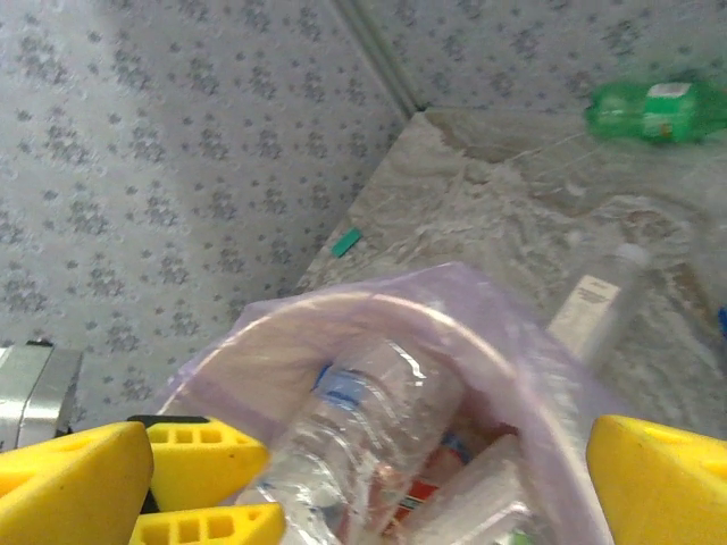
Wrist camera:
Q1. In a mirror-image copy of the picture, is the labelled bottle at (x=596, y=305) farther left than the bin liner?
A1. yes

Q2. If every pixel's x were replaced by width minus x, which side would the bin liner land on, left or right?
A2. right

Q3. In a list sorted by decreasing x-coordinate, would an object exactly at the image centre come before or after the labelled bottle at (x=596, y=305)?
A3. after

